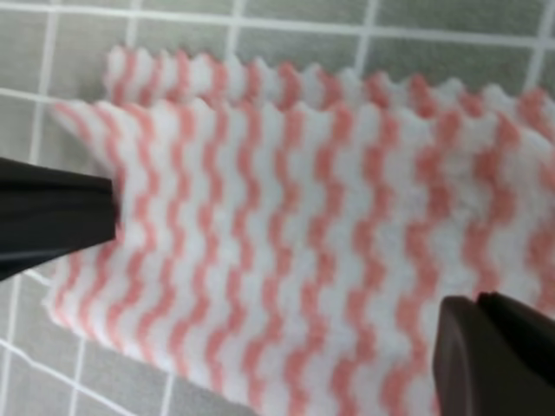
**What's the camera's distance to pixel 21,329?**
0.246 meters.

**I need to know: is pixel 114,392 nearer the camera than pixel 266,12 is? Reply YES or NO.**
NO.

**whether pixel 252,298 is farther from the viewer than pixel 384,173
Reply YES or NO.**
YES.

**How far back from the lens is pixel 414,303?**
0.152 meters.

